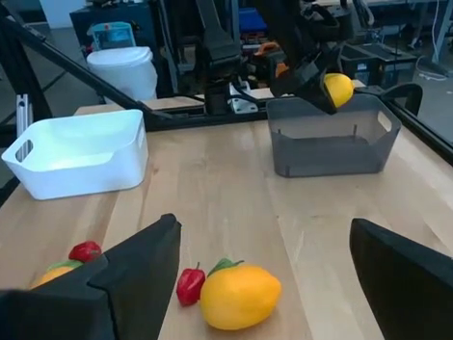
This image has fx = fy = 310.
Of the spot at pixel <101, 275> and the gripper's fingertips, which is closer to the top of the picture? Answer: the gripper's fingertips
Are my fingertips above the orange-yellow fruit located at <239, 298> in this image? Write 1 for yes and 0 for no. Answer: 1
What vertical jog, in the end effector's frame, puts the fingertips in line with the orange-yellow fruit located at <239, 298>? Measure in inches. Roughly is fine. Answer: down: 6
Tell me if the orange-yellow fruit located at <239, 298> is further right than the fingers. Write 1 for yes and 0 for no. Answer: 0
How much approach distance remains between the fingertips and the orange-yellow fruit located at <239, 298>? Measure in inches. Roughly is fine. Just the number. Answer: 5
